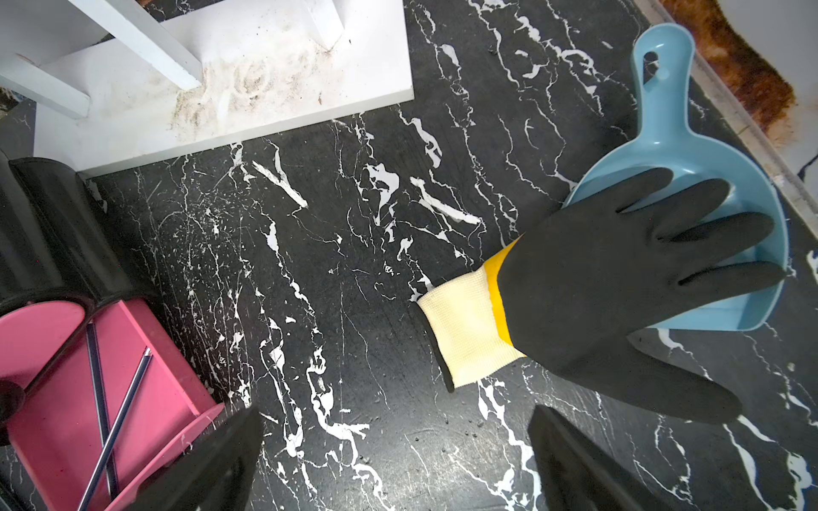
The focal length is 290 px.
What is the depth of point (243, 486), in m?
0.08
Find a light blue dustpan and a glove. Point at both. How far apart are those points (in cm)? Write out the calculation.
Light blue dustpan: pixel (700, 158), depth ≈ 20.6 cm
Glove: pixel (609, 268), depth ≈ 20.3 cm
Offset in the image plane ≈ 10.0 cm
Depth offset = 20.6 - 20.3 = 0.3 cm
Straight-line distance = √(offset in the image plane² + depth offset²) = √(10.0² + 0.3²) = 10.0 cm
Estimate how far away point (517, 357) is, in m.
0.23
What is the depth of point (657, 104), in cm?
20.8
